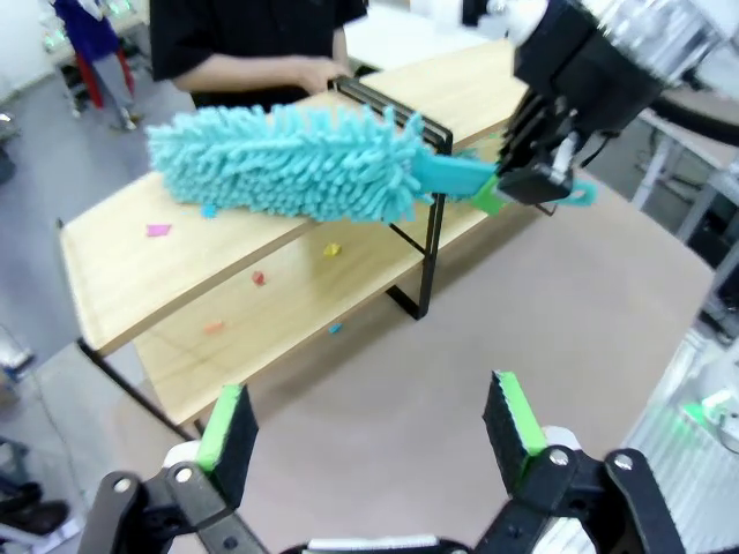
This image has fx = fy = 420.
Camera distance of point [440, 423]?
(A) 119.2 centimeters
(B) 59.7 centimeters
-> B
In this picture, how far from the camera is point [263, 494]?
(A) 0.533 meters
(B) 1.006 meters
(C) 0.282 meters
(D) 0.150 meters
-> A
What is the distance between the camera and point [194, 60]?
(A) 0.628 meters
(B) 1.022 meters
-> A
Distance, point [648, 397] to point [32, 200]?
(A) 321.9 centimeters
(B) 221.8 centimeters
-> A
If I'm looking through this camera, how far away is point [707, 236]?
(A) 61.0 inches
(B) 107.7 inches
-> A
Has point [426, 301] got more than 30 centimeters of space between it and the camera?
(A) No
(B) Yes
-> B
